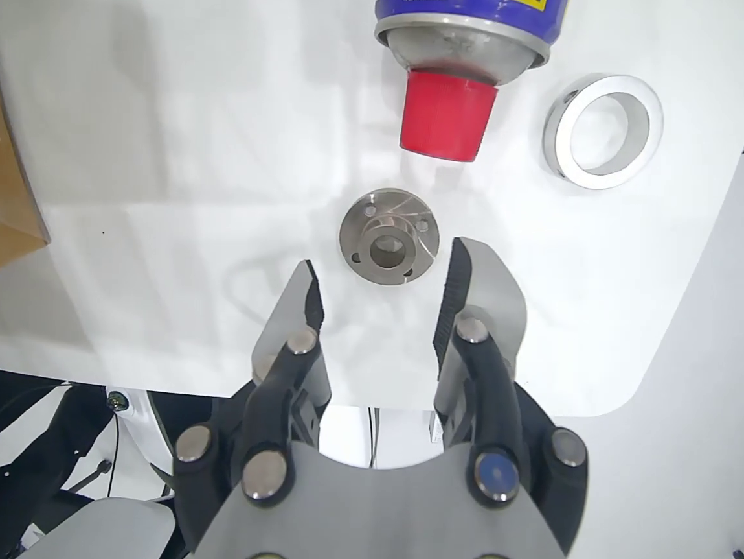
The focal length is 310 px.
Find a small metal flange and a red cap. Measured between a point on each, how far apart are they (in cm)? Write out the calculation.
Small metal flange: pixel (389, 237), depth ~ 17.7 cm
Red cap: pixel (447, 113), depth ~ 11.2 cm
Difference across the image ~ 4.9 cm
Depth difference = 17.7 - 11.2 = 6.5 cm
Distance = sqrt(difference across the image**2 + depth difference**2) = sqrt(4.9**2 + 6.5**2) = 8.1 cm
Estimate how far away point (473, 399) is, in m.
0.07
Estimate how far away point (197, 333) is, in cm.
22.9
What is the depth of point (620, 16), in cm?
13.3
